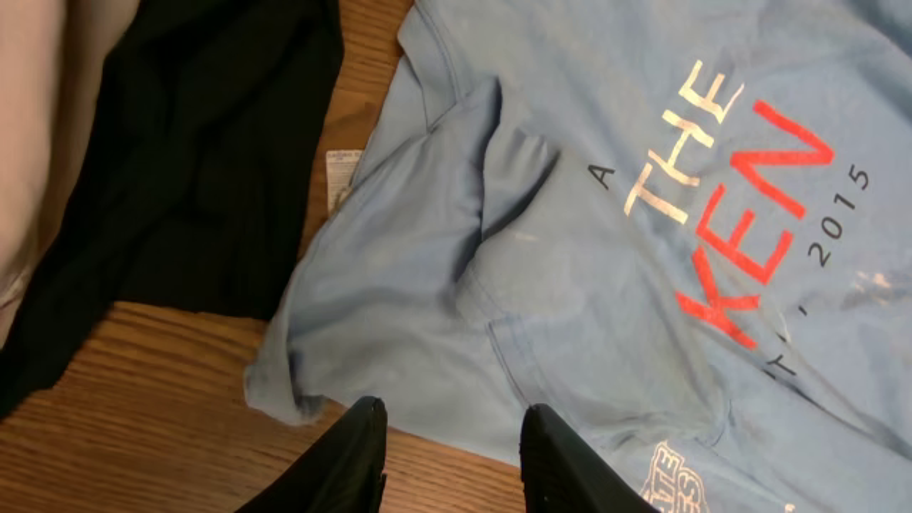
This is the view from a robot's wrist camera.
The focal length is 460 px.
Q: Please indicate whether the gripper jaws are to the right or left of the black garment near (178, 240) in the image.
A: right
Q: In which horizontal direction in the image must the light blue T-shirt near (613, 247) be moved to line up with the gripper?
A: left
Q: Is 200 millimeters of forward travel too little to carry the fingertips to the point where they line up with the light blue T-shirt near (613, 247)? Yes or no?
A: no
